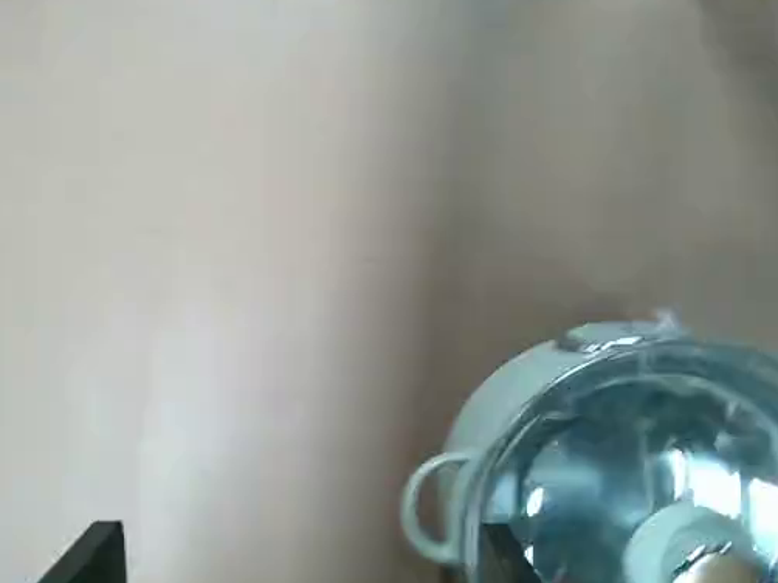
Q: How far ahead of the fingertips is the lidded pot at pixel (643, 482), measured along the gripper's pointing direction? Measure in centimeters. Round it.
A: Looks like 24 cm.
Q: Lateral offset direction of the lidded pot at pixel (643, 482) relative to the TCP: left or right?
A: It's right for the lidded pot at pixel (643, 482).
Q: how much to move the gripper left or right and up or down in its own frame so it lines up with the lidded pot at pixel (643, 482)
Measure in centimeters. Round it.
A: Move the gripper 21 cm to the right and 8 cm down.
